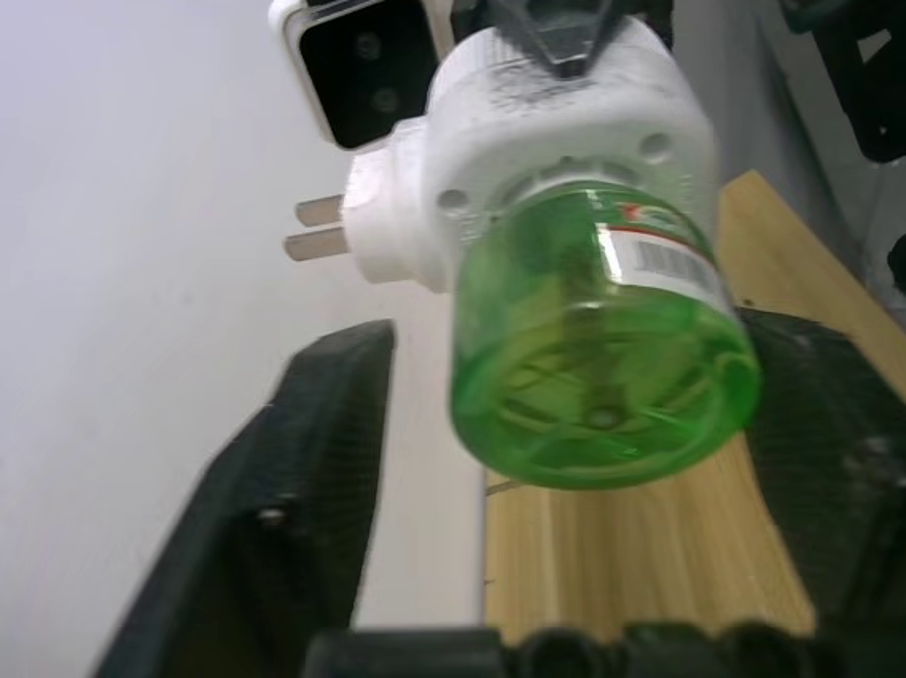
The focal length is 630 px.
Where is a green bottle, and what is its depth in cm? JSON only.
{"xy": [607, 371], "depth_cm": 8.5}
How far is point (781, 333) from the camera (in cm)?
9.0
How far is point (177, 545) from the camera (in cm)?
6.2
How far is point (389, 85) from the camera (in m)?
0.19
